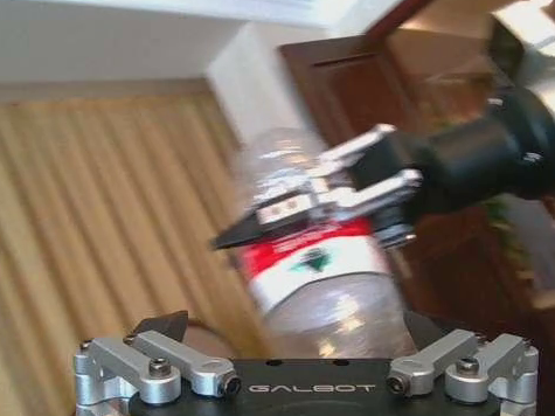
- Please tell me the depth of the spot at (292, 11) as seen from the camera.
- About 2.649 m.
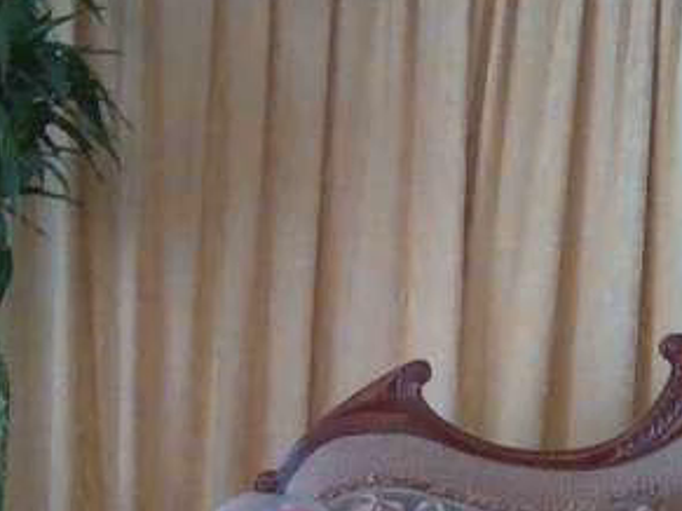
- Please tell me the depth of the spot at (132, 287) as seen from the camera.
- About 2.590 m.
